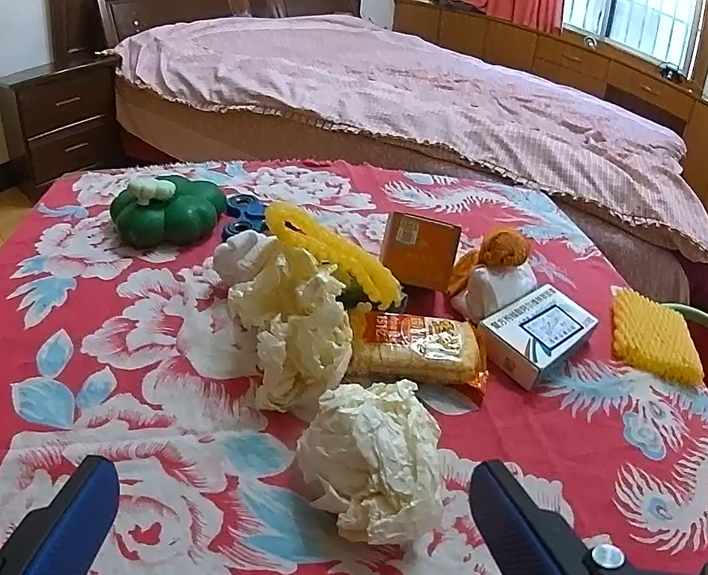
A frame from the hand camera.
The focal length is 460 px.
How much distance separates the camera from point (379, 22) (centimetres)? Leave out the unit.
312.3
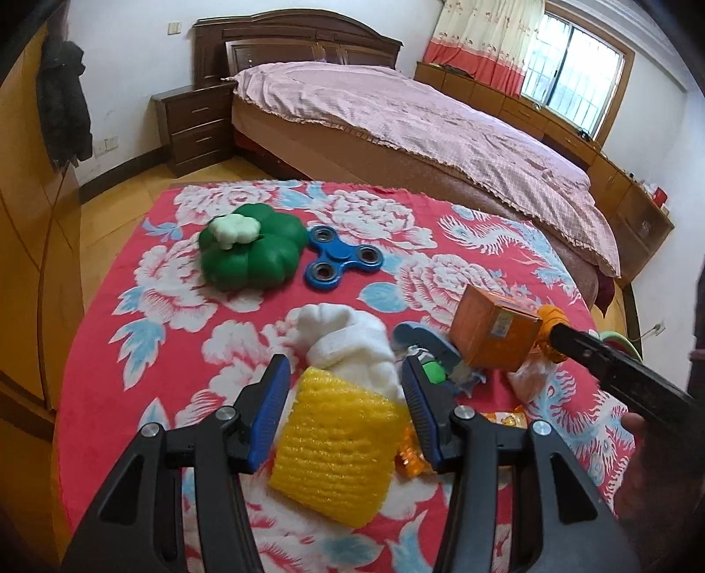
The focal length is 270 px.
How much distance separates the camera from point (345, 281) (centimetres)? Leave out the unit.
22.3
